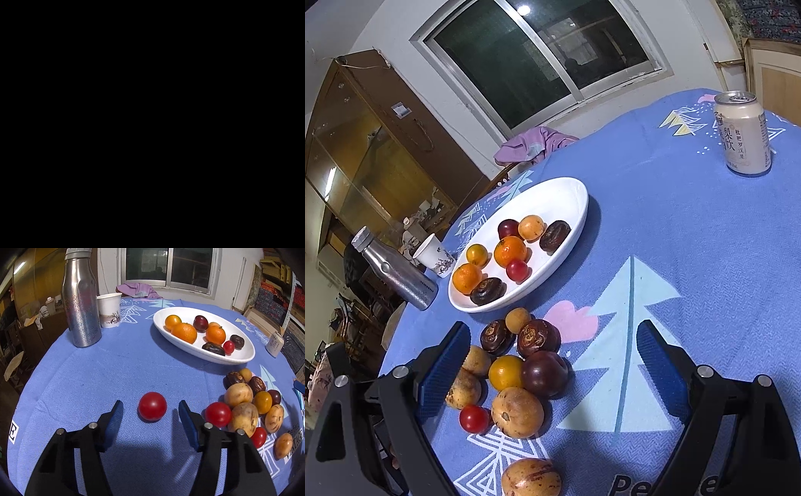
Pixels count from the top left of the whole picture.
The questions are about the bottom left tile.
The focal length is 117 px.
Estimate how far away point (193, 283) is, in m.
1.067
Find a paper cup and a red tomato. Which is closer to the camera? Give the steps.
Paper cup: at (110, 310), depth ≈ 23.5 cm
Red tomato: at (152, 408), depth ≈ 10.9 cm
Comparison: 10.9 < 23.5
Closer to the camera: red tomato
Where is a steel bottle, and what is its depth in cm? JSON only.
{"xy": [81, 299], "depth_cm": 14.7}
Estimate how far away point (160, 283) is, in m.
1.106
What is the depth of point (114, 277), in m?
0.930
